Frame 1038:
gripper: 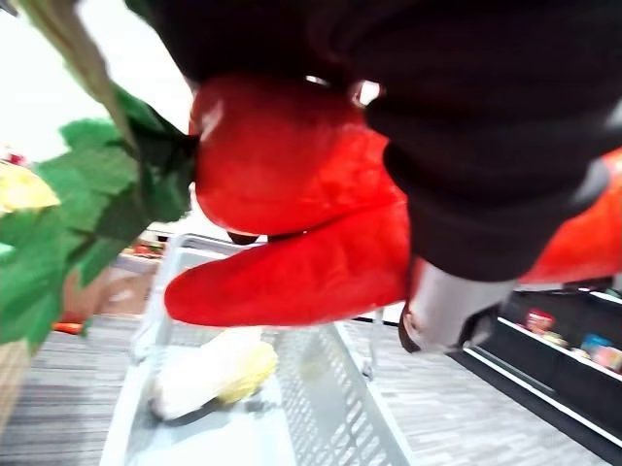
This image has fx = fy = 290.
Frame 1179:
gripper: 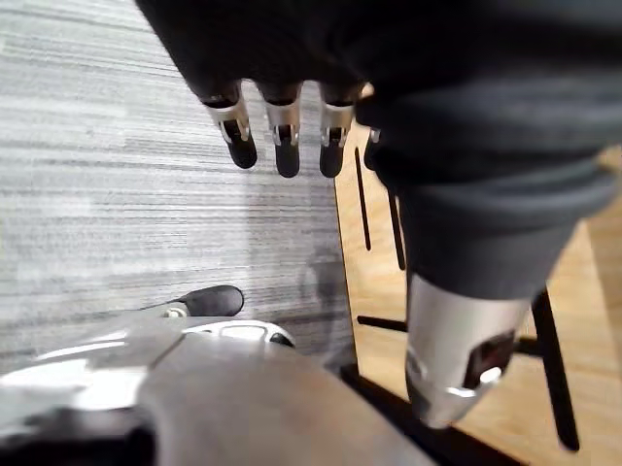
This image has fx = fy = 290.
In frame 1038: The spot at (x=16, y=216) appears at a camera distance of 62 mm.
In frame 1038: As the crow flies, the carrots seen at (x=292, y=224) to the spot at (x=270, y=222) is 6 mm.
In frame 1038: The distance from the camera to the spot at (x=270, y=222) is 82 mm.
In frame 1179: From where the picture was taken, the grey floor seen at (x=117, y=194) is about 542 mm away.
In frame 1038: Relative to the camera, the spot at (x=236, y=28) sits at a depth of 68 mm.
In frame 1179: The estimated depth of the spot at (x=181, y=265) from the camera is 556 mm.
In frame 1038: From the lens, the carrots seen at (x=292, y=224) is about 84 mm away.
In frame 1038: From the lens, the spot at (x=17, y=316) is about 63 mm away.
